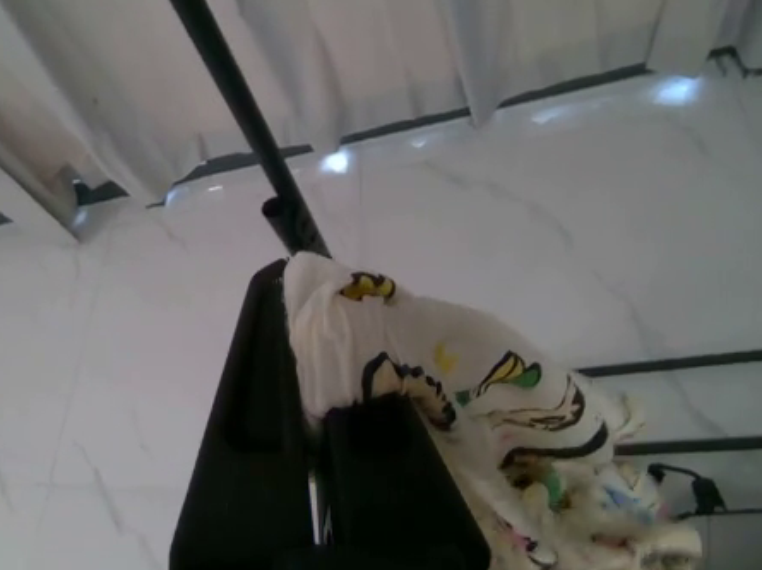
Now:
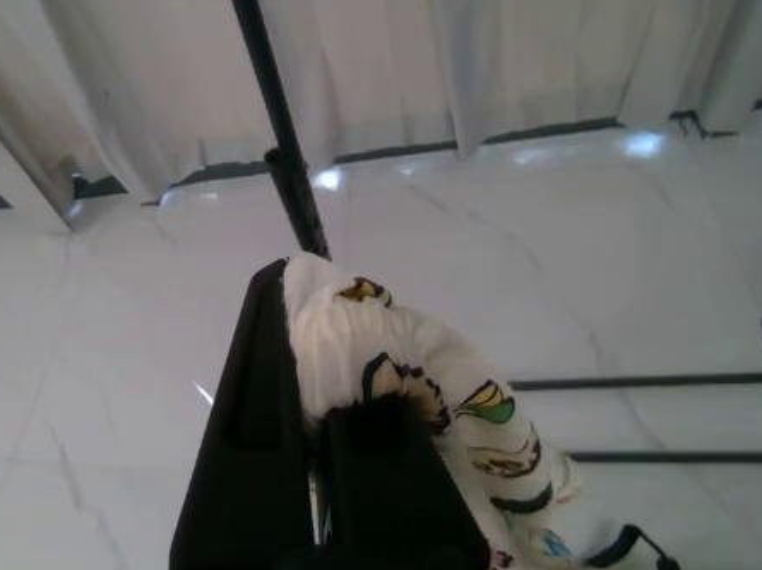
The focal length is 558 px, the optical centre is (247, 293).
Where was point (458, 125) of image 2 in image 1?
[469, 92]
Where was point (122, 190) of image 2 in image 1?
[124, 194]
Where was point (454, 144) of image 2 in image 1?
[467, 112]
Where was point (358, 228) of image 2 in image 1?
[372, 213]
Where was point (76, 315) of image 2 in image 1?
[93, 330]
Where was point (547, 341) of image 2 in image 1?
[583, 323]
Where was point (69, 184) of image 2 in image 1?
[70, 191]
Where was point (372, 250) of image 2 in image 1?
[388, 234]
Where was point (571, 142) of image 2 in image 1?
[595, 96]
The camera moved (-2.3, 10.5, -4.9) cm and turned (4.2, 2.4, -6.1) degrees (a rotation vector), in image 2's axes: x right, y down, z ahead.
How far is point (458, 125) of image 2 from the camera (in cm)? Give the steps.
Match in image 1: (469, 92)
Lens distortion: small
Without the rotation = (469, 92) rotated by (-4.2, -2.4, 6.1) degrees = (455, 162)
Shift in y = 162 − 125 = 37 px
Pixels from centre = 162 − 293 = -131 px
Depth = (focal length × move down − pixels from centre × move ahead) ÷ shift = (558 × 10.5 − (-131) × (-4.9)) ÷ 37 = (5859 − 641.9) ÷ 37 = 5217.1 ÷ 37 = 141.0 cm
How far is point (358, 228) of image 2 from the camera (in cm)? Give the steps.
Match in image 1: (372, 213)
Lens distortion: small
Without the rotation = (372, 213) rotated by (-4.2, -2.4, 6.1) degrees = (352, 267)
Shift in y = 267 − 228 = 39 px
Pixels from centre = 267 − 293 = -26 px
Depth = (focal length × move down − pixels from centre × move ahead) ÷ shift = (558 × 10.5 − (-26) × (-4.9)) ÷ 39 = (5859 − 127.4) ÷ 39 = 5731.6 ÷ 39 = 147.0 cm
